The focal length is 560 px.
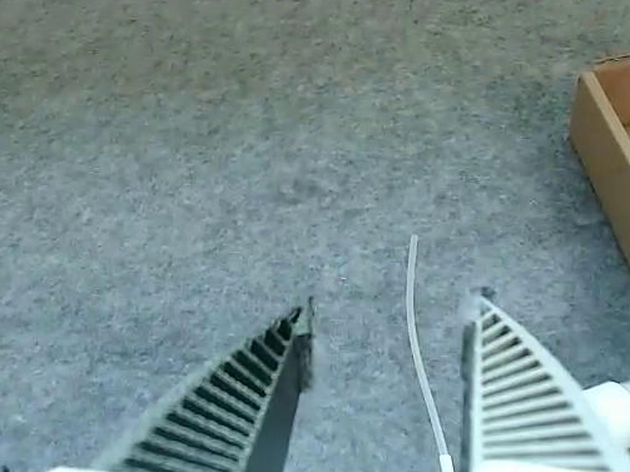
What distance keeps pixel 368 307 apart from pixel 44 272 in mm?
167

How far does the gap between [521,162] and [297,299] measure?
131 mm

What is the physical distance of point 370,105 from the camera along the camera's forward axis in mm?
320

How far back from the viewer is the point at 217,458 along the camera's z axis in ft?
0.287

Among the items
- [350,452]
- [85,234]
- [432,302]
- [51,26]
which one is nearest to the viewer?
[350,452]

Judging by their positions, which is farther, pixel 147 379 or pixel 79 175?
pixel 79 175

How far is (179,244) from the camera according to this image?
28.6 centimetres

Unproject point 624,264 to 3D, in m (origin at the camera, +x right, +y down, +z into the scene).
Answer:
(0.132, 0.012, 0.239)

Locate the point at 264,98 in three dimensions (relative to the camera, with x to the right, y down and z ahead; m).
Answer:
(-0.030, -0.082, 0.337)

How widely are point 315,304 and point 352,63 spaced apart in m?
0.163

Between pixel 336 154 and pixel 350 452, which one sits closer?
pixel 350 452

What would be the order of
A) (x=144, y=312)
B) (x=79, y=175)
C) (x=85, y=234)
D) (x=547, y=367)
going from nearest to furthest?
(x=547, y=367) → (x=144, y=312) → (x=85, y=234) → (x=79, y=175)

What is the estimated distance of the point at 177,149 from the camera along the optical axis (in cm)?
32.5

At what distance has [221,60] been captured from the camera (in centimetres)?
36.4

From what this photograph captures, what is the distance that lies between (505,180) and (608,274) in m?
0.065

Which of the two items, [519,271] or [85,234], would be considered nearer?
[519,271]

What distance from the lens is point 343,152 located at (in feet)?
0.993

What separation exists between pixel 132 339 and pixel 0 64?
0.258 meters

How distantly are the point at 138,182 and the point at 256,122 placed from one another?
7.4cm

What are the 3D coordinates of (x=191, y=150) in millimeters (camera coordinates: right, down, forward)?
(-70, -48, 323)

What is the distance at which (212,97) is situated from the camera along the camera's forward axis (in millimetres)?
346

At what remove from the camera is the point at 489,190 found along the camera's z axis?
27.3cm

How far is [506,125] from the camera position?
11.57 inches
